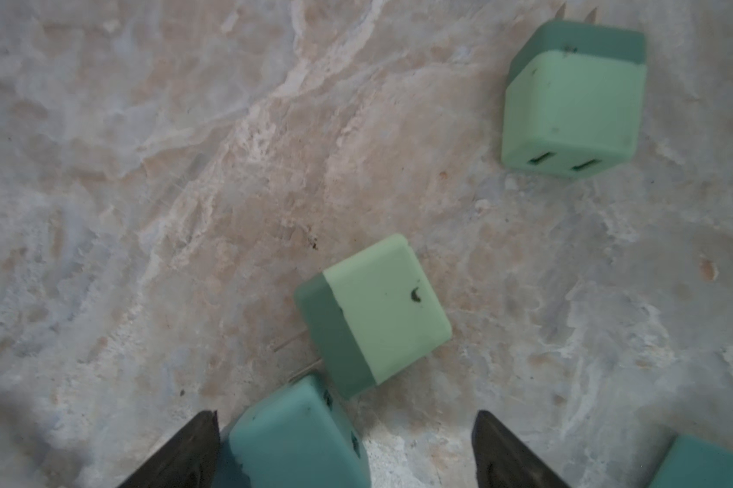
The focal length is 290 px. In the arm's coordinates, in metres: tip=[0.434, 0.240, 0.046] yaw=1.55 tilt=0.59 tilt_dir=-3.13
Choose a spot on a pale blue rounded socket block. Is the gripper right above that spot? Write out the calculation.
Pale blue rounded socket block: pixel (293, 441)
Going straight down, the gripper lands at: (334, 429)
Gap right in the image ≈ -0.013 m
Gap up in the image ≈ -0.002 m
Image right, in the arm's axes = (cos(yaw), sin(yaw)) = (cos(1.55), sin(1.55)) = (0.021, 1.000)
Image up, in the arm's axes = (-sin(yaw), cos(yaw)) = (-1.000, 0.021)
Move = gap right * image right + gap up * image up = -0.013 * (0.021, 1.000) + (-0.002) * (-1.000, 0.021) = (0.002, -0.013) m
Target = tip + move = (0.434, 0.240) + (0.002, -0.013) = (0.436, 0.227) m
Length of the move = sqrt(0.002^2 + (-0.013)^2) = 0.013 m
Lined up (within 0.02 m)? 0.013 < 0.02, so yes
